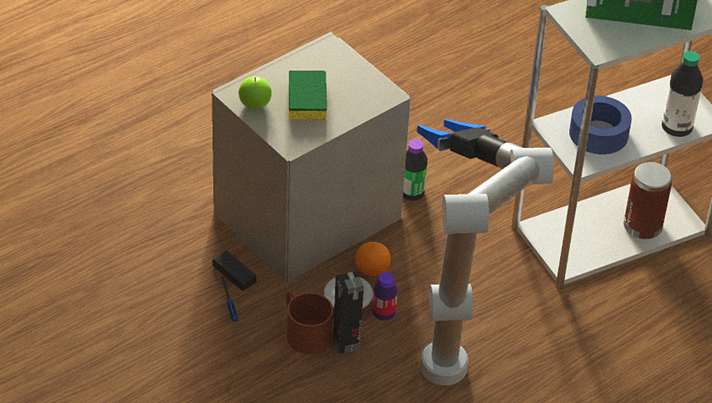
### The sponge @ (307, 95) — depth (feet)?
12.7

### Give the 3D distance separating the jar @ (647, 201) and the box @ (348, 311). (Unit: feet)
2.2

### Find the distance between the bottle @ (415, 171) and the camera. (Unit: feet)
13.6

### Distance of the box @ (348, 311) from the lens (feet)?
12.5

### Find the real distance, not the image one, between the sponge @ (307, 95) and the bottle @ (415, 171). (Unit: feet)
1.2

